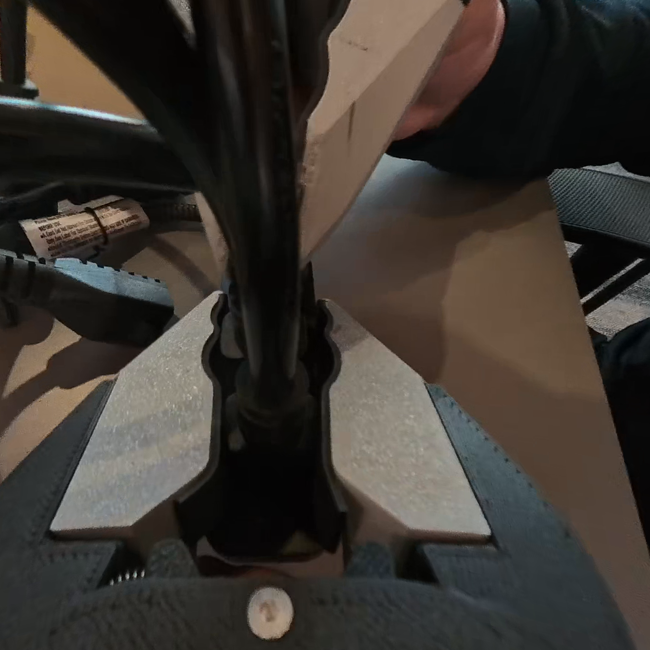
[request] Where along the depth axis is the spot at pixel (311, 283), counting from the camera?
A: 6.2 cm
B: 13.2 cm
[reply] B: 13.2 cm
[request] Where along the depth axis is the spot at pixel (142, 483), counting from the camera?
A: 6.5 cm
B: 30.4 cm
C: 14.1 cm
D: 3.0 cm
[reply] A: 6.5 cm
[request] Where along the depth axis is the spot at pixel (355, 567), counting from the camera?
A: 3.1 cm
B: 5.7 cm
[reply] B: 5.7 cm
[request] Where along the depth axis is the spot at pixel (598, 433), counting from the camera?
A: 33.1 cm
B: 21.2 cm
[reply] B: 21.2 cm
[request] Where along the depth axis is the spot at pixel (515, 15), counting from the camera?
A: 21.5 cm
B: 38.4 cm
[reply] A: 21.5 cm
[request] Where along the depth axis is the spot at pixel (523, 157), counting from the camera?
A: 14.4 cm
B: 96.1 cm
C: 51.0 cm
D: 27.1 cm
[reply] D: 27.1 cm
